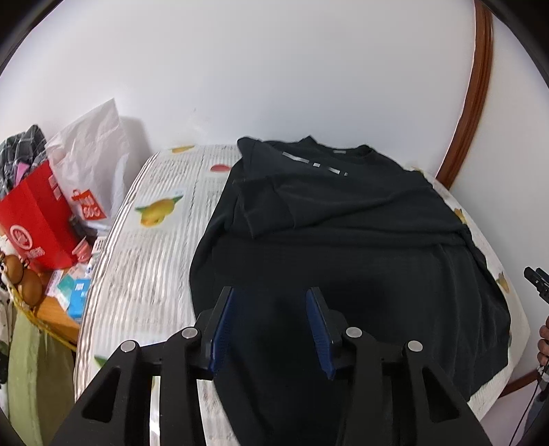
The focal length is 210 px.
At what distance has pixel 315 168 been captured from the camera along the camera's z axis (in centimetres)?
39.6

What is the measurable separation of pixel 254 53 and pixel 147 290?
0.482 meters

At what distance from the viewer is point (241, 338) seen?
179mm

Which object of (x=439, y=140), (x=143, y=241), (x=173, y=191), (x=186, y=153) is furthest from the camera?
(x=439, y=140)

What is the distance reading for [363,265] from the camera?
25.3cm

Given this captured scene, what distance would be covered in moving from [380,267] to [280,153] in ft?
0.917

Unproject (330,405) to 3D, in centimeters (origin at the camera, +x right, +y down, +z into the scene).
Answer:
(5.3, 16.5, 13.6)

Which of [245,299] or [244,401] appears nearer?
[244,401]

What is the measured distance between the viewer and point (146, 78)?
33.0cm

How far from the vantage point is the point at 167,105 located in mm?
392

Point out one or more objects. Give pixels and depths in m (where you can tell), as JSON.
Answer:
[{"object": "white fruit-print cloth", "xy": [154, 240], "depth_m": 0.254}, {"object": "red paper bag", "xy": [37, 219]}, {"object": "black T-shirt", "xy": [343, 233], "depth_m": 0.283}, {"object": "white plastic bag", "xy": [92, 160]}]

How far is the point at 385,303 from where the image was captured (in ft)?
0.711

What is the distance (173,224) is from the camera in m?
0.278

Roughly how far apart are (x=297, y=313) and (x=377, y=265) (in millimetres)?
130

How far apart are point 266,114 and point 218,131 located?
0.120 m

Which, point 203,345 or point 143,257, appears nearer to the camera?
point 203,345

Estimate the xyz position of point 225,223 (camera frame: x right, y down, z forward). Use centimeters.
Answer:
(-6.1, 0.0, 26.2)

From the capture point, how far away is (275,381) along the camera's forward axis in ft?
0.502
